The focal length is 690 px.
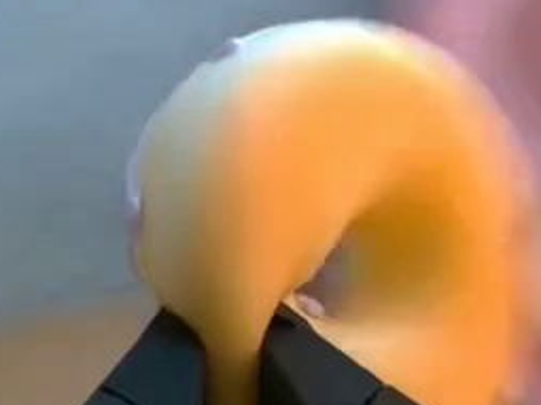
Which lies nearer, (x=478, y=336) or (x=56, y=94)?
(x=478, y=336)

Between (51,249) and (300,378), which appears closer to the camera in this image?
(300,378)

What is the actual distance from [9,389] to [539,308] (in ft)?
0.41

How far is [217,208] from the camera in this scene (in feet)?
0.30

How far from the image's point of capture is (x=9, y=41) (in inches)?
5.89

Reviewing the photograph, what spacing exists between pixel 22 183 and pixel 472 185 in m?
0.09

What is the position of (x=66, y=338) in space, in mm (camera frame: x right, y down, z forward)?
(-45, 30, 147)

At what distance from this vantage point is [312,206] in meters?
0.10

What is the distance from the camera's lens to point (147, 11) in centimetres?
16.2

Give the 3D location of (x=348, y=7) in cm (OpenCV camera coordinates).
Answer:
(1.9, -4.9, 18.1)

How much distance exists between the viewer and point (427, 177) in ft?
0.38

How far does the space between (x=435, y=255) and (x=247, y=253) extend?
4.2 centimetres

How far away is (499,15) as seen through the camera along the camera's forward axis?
0.18m

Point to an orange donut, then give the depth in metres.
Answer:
(342, 223), 0.107 metres

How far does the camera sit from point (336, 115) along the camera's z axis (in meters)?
0.10

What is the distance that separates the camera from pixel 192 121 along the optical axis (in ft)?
0.32

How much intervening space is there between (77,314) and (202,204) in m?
0.07
